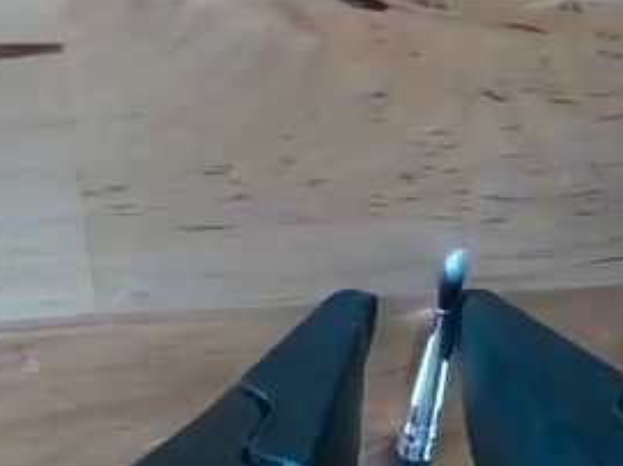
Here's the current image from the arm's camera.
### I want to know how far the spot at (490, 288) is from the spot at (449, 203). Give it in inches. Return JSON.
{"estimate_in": 0.6}

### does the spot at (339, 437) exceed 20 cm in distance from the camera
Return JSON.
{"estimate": false}

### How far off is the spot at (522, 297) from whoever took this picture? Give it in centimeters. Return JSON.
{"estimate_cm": 10.4}

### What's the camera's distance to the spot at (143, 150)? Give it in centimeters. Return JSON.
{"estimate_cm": 8.4}

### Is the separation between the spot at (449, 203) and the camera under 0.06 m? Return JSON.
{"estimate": false}

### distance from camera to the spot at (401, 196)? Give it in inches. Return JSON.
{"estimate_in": 3.7}

